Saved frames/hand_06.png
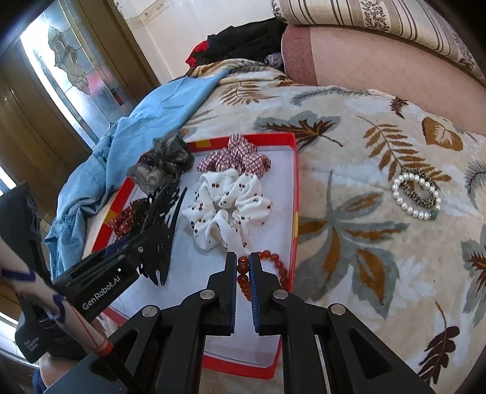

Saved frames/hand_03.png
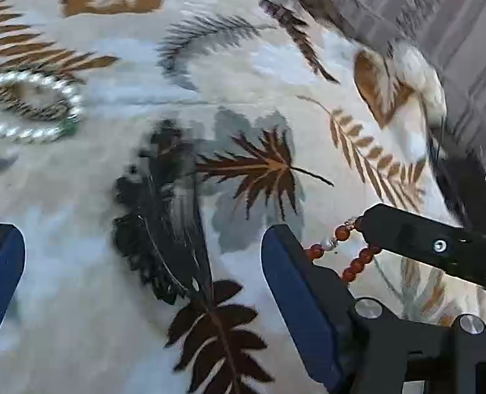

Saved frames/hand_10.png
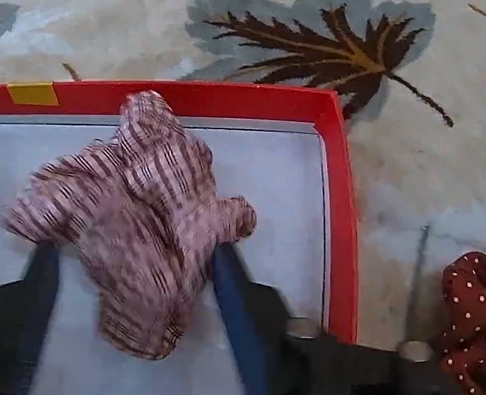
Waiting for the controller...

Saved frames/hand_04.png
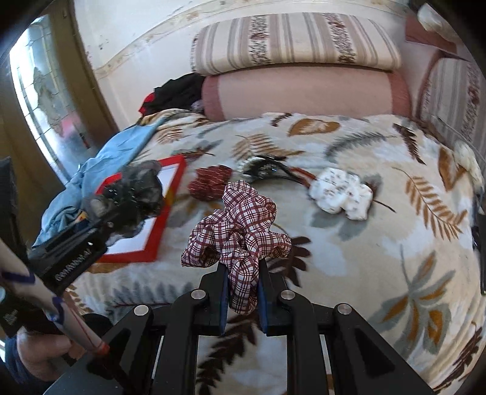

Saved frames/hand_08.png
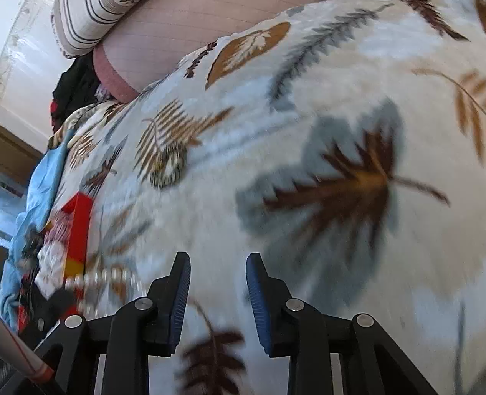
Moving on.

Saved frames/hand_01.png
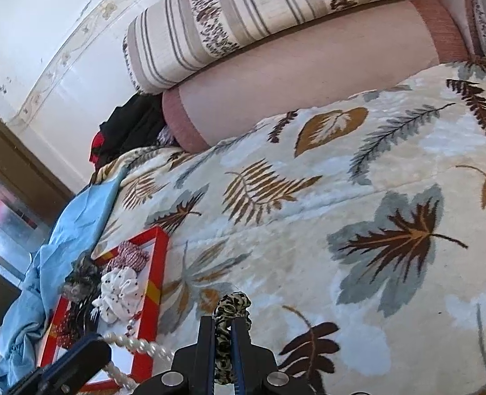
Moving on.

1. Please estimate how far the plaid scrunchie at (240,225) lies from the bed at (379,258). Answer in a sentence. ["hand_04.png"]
The distance separating the plaid scrunchie at (240,225) and the bed at (379,258) is roughly 183 millimetres.
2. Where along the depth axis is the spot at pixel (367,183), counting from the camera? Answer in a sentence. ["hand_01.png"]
Measured from the camera, the spot at pixel (367,183) is 319 millimetres away.
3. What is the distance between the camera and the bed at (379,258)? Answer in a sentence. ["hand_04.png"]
The bed at (379,258) sits 173 millimetres from the camera.
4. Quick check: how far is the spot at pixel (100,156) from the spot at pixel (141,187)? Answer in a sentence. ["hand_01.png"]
A string stretched from the spot at pixel (100,156) to the spot at pixel (141,187) would measure 390 millimetres.
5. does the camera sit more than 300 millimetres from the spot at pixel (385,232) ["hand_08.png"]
No
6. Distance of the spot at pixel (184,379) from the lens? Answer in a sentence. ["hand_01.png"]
The distance between the lens and the spot at pixel (184,379) is 66 millimetres.
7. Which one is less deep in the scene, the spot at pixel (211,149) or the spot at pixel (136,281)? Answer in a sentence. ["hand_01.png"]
Comparing the spot at pixel (211,149) and the spot at pixel (136,281), the smaller distance from the camera belongs to the spot at pixel (136,281).
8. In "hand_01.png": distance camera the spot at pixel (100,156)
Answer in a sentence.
Looking through the camera, the spot at pixel (100,156) is about 932 millimetres away.
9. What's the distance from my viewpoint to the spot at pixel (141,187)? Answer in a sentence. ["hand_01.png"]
Looking through the camera, the spot at pixel (141,187) is about 682 millimetres away.
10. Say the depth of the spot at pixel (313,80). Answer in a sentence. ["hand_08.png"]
The depth of the spot at pixel (313,80) is 201 millimetres.
